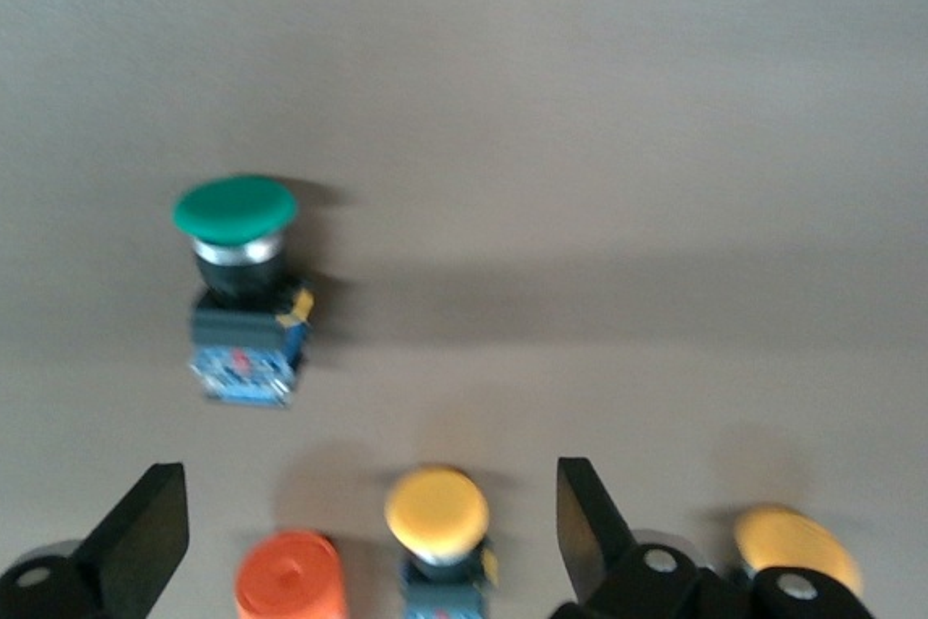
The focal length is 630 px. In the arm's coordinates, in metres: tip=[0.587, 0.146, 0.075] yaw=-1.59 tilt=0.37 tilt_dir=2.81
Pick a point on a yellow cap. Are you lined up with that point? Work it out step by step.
Yellow cap: pixel (436, 512)
Going straight down, the gripper lands at: (411, 313)
Gap right in the picture ≈ 0.011 m
Gap up in the picture ≈ -0.080 m
Picture right, in the arm's axes = (cos(yaw), sin(yaw)) = (cos(-1.59), sin(-1.59)) = (-0.019, -1.000)
Picture up, in the arm's axes = (-sin(yaw), cos(yaw)) = (1.000, -0.019)
Move = gap right × picture right + gap up × picture up = 0.011 × (-0.019, -1.000) + (-0.080) × (1.000, -0.019) = (-0.080, -0.009) m
Goal = tip + move = (0.587, 0.146) + (-0.080, -0.009) = (0.507, 0.137) m
Distance to move = √((-0.080)² + (-0.009)²) = 0.081 m
Lined up (within 0.02 m)? 0.081 ≥ 0.02, so no
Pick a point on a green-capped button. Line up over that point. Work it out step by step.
Green-capped button: pixel (238, 209)
Going straight down, the gripper lands at: (411, 313)
Gap right in the picture ≈ -0.054 m
Gap up in the picture ≈ 0.047 m
Picture right, in the arm's axes = (cos(yaw), sin(yaw)) = (cos(-1.59), sin(-1.59)) = (-0.019, -1.000)
Picture up, in the arm's axes = (-sin(yaw), cos(yaw)) = (1.000, -0.019)
Move = gap right × picture right + gap up × picture up = -0.054 × (-0.019, -1.000) + 0.047 × (1.000, -0.019) = (0.048, 0.053) m
Goal = tip + move = (0.587, 0.146) + (0.048, 0.053) = (0.635, 0.199) m
Distance to move = √(0.048² + 0.053²) = 0.072 m
Lined up before the move (within 0.02 m)? 0.072 ≥ 0.02, so no
